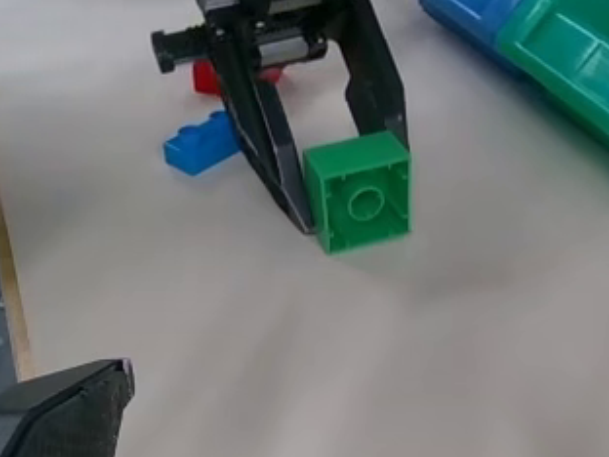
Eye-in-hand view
Prompt: If you widened the canvas to add room next to the small blue block at (202, 145) on the side away from the green block at (358, 178), which edge would you extend, right or left?
a) right
b) left
Response: b

Prompt: As a diptych made by cutting this image in two, which panel shows the small blue block at (202, 145), right or left?
a) left
b) right
Response: a

